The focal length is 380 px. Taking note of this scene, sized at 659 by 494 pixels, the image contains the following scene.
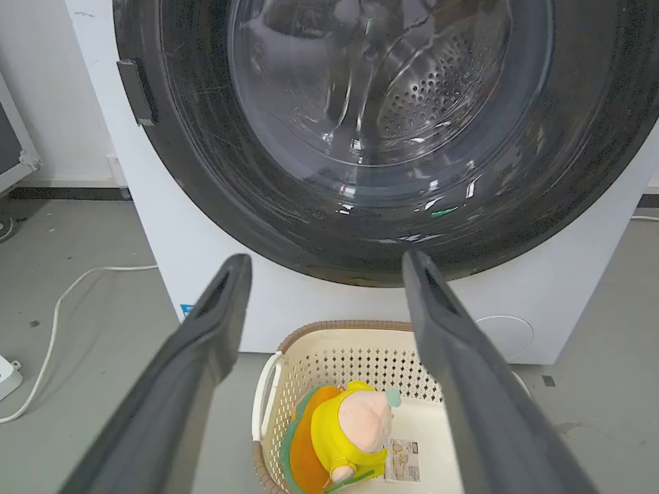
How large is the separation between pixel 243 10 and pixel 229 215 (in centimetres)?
20.7

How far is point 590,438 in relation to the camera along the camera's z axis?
0.542 meters

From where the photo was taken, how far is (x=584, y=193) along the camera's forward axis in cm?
36.4

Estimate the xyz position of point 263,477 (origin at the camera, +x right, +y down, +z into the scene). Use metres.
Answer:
(-0.066, 0.228, 0.377)

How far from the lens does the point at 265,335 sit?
61.5cm

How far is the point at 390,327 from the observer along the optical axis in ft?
1.738

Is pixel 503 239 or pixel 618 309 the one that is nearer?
pixel 503 239

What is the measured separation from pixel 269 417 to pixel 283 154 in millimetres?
309

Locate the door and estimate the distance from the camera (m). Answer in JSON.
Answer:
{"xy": [192, 142], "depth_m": 0.392}

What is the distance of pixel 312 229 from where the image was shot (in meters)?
0.432

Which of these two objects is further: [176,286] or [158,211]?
[176,286]

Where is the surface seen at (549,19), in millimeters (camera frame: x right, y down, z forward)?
(199, -208, 332)

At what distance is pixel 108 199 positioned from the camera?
46.48 inches

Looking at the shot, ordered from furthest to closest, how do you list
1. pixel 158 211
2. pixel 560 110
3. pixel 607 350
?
pixel 607 350 > pixel 158 211 > pixel 560 110

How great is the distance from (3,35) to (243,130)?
0.945m

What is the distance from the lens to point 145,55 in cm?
34.4

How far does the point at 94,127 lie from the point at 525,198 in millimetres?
1105

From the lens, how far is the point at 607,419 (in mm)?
562
